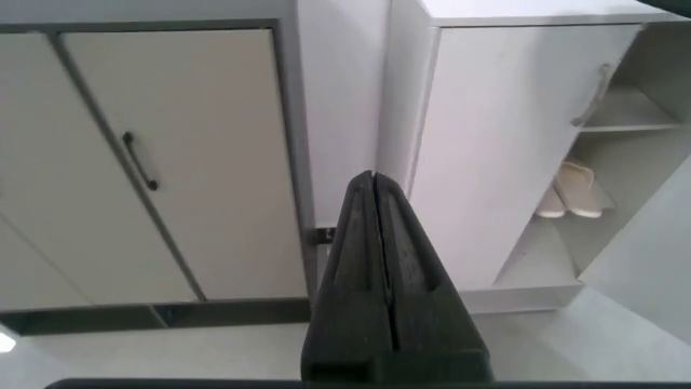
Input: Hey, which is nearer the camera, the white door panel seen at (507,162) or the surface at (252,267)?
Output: the white door panel seen at (507,162)
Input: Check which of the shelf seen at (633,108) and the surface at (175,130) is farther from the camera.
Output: the shelf seen at (633,108)
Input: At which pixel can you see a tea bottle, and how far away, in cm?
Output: not found
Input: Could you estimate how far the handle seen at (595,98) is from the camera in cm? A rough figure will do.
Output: 47 centimetres
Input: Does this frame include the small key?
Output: no
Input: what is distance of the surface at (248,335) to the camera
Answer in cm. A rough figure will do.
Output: 88 centimetres
